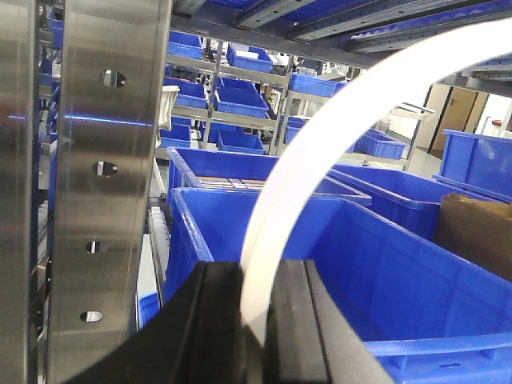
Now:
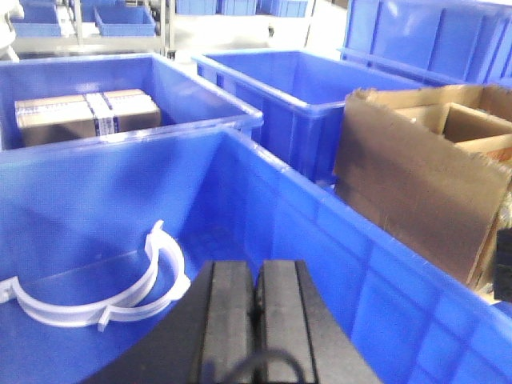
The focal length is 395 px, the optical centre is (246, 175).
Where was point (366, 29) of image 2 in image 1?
[461, 160]
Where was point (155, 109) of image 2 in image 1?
hidden
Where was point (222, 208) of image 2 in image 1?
[332, 262]
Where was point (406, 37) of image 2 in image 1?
[501, 173]
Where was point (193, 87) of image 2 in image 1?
hidden
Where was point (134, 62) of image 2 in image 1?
[266, 160]
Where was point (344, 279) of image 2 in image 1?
[436, 301]
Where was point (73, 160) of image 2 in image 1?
[243, 197]
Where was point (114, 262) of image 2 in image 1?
hidden
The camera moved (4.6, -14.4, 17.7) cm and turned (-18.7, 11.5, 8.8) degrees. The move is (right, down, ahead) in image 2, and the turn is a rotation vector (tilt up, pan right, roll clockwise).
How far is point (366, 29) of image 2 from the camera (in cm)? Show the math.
Match in image 1: (461, 160)
Lens distortion: small
Without the rotation = (461, 160) rotated by (18.7, -11.5, -8.8) degrees = (365, 4)
Disparity in y = 4 - 29 = -25 px
Pixels from centre = 4 - 175 = -171 px
Depth = (focal length * move down - pixels from centre * move ahead) / disparity = (395 * (-14.4) - (-171) * 17.7) / (-25) = (-5688 - (-3026.7)) / (-25) = -2661.3 / (-25) = 106.5 cm
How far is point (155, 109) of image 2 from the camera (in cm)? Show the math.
Match in image 1: hidden, so can't triangulate
Estimated depth: about 77.7 cm
